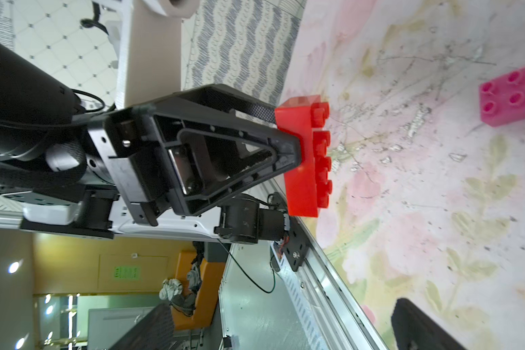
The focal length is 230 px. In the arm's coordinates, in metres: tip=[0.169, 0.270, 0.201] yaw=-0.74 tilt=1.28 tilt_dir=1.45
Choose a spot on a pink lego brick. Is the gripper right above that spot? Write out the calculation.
Pink lego brick: at (511, 95)
Going straight down, the gripper lands at: (505, 307)
Offset right in the picture ≈ 0.060 m
Offset up in the picture ≈ 0.135 m
Picture right, in the arm's axes = (cos(yaw), sin(yaw)) = (cos(-0.74), sin(-0.74)) = (0.738, -0.674)
Picture up, in the arm's axes = (-sin(yaw), cos(yaw)) = (0.674, 0.738)
Move = offset right × picture right + offset up × picture up = 0.060 × (0.738, -0.674) + 0.135 × (0.674, 0.738) = (0.135, 0.059) m
Goal = tip + move = (0.169, 0.270) + (0.135, 0.059) = (0.304, 0.329) m
Distance to move = √(0.135² + 0.059²) = 0.147 m
Lined up (within 0.02 m)? 0.147 ≥ 0.02, so no
